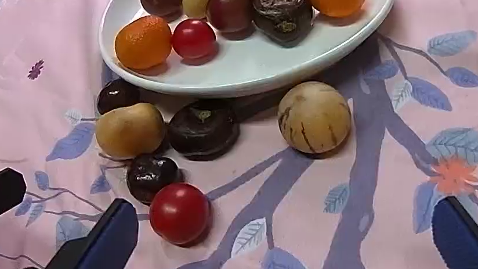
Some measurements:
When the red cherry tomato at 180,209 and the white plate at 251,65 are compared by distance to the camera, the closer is the red cherry tomato.
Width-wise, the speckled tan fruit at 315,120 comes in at 4 cm.
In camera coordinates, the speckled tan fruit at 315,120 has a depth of 19 cm.
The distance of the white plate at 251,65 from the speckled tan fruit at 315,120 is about 9 cm.
